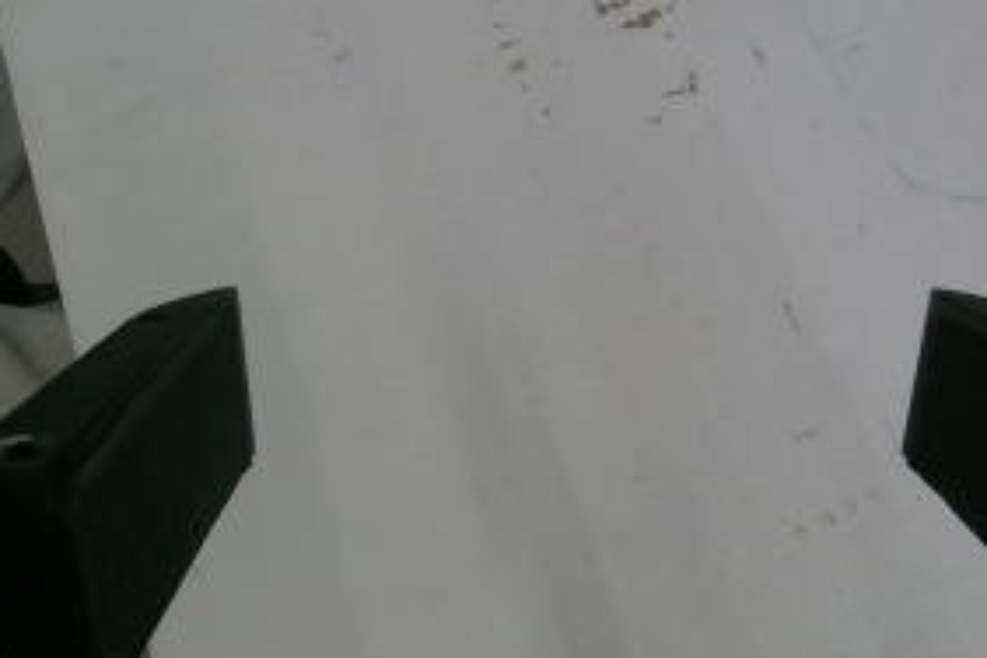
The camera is 25.9cm above the table.
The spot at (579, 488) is 0.0cm above the table.
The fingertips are 15.0cm off the table.
